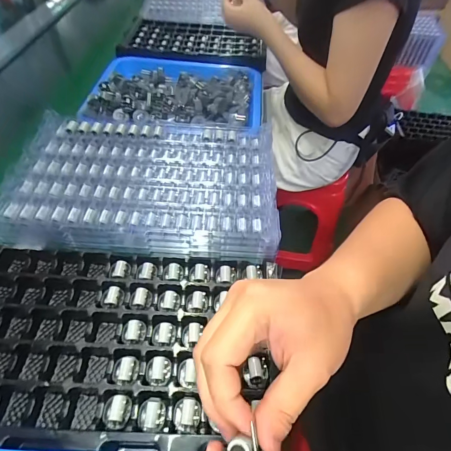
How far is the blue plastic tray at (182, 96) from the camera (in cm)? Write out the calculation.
Edges: (89, 93), (262, 106)
Real size ~ 34.0 cm
Size in pixels = sqrt((262 - 89)**2 + (106 - 93)**2) = 173 px
Focal length ~ 310 px
Depth = focal length * real size / size in pixels = 310 * 34.0 / 173 = 60.9 cm
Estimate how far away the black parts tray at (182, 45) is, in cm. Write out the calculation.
Edges: (124, 39), (266, 54)
Real size ~ 35.8 cm
Size in pixels = sqrt((266 - 124)**2 + (54 - 39)**2) = 143 px
Depth = focal length * real size / size in pixels = 310 * 35.8 / 143 = 77.6 cm
